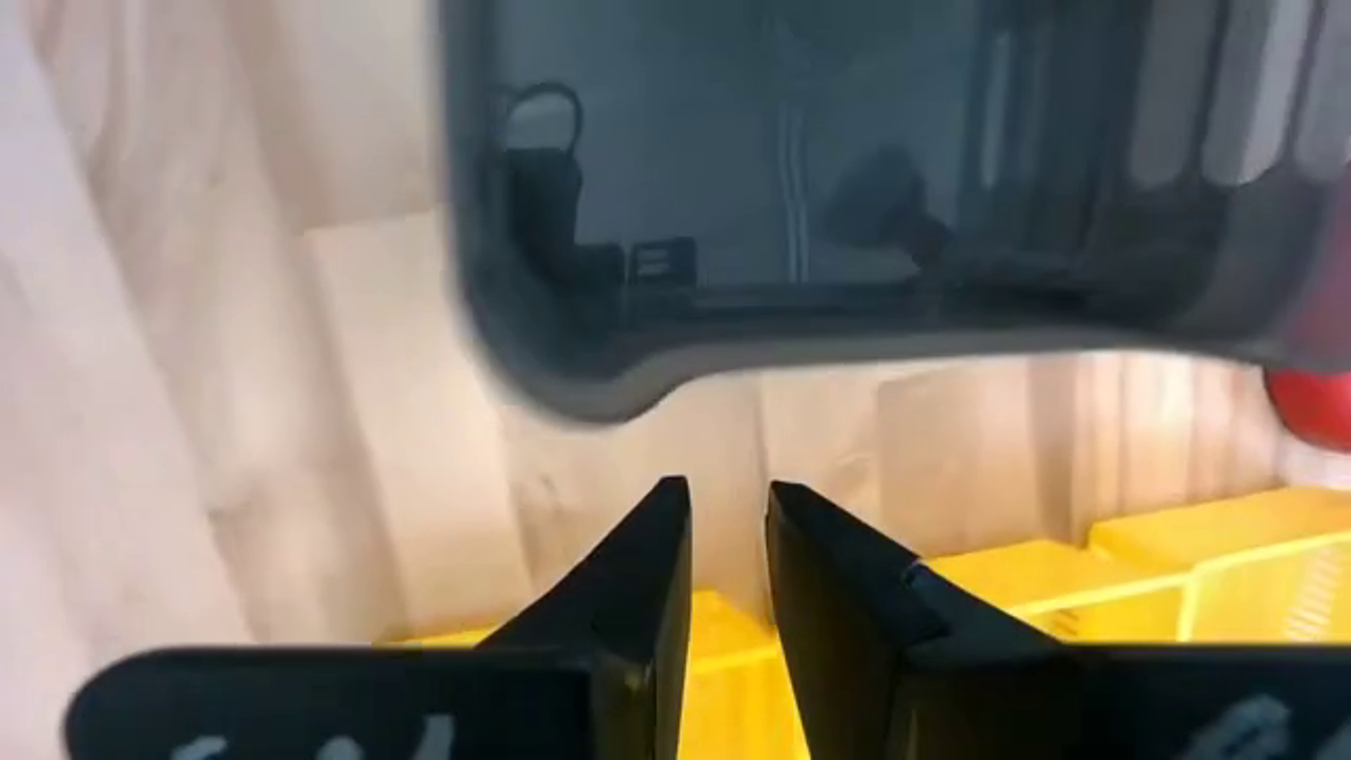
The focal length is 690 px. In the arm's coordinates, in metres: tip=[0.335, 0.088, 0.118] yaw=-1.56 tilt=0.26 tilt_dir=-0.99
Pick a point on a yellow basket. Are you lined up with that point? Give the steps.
Yellow basket: at (1259, 547)
Spot straight below the gripper: (618, 356)
Error right in the image ≈ 0.244 m
Error up in the image ≈ -0.077 m
Image right, in the arm's axes = (cos(yaw), sin(yaw)) = (cos(-1.56), sin(-1.56)) = (0.011, -1.000)
Image up, in the arm's axes = (-sin(yaw), cos(yaw)) = (1.000, 0.011)
Move = error right * image right + error up * image up = 0.244 * (0.011, -1.000) + (-0.077) * (1.000, 0.011) = (-0.074, -0.245) m
New position = tip + move = (0.335, 0.088) + (-0.074, -0.245) = (0.261, -0.157) m
Distance to move = sqrt((-0.074)^2 + (-0.245)^2) = 0.256 m
Lined up (within 0.02 m)? 0.256 >= 0.02, so no
